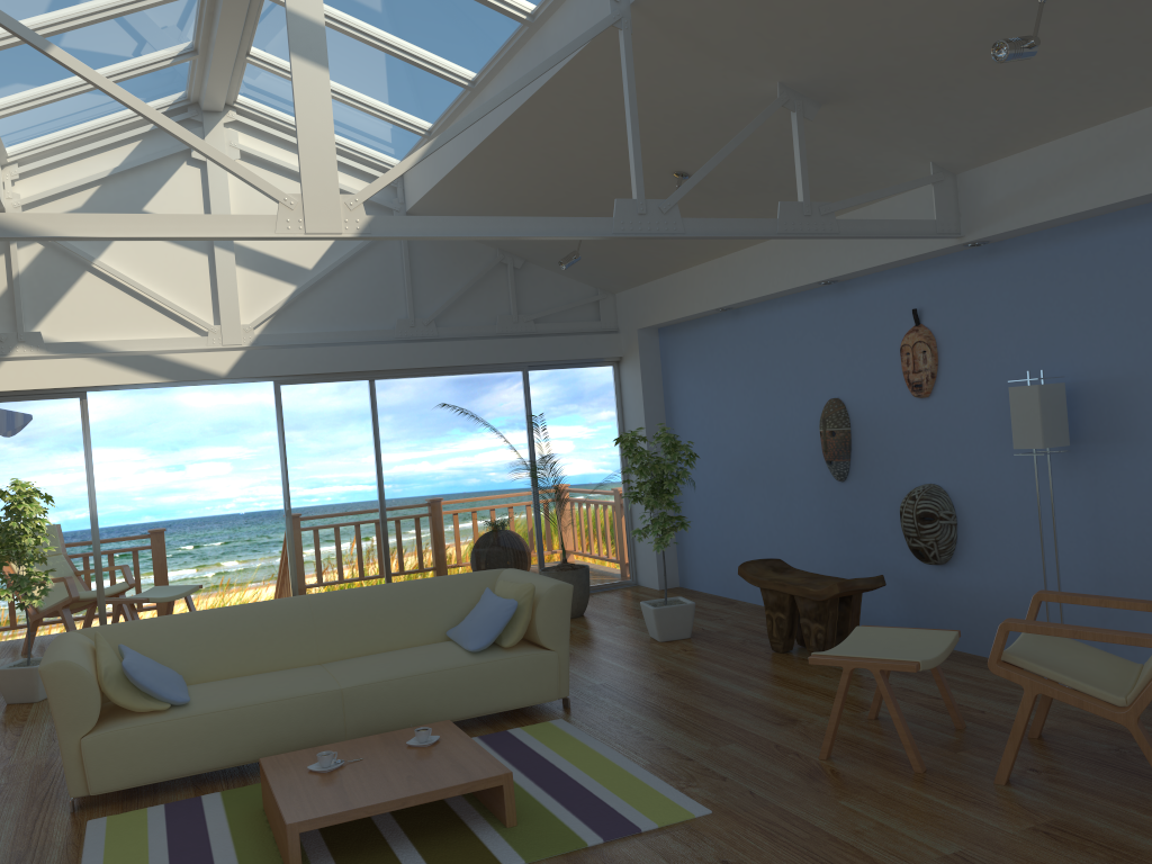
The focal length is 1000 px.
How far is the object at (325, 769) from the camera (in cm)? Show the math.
Opposite edges: (307, 768), (344, 761)
True size ≈ 14.7 cm
Apparent size = √((344 - 307)² + (768 - 761)²) = 38 px
Distance = focal length × true size / apparent size = 1000 × 14.7 / 38 = 386.8 cm
